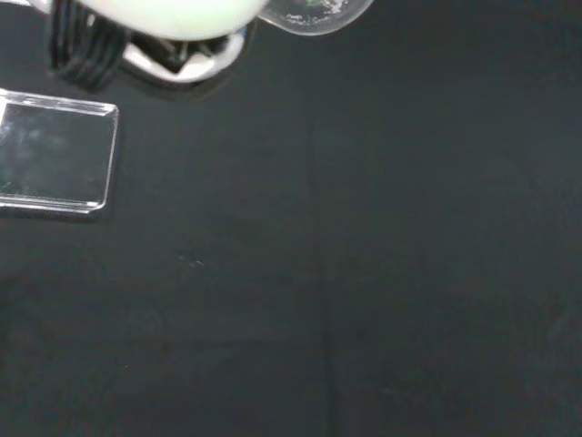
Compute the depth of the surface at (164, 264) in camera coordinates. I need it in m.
I'd say 0.414 m.
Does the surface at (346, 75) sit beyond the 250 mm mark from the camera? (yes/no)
Yes.
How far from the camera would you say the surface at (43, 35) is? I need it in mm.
The camera is 483 mm from the surface at (43, 35).
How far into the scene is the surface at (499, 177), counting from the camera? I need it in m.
The camera is 0.531 m from the surface at (499, 177).
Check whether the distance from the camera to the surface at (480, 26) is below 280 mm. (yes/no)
No.
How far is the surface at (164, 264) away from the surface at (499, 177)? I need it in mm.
About 323 mm.
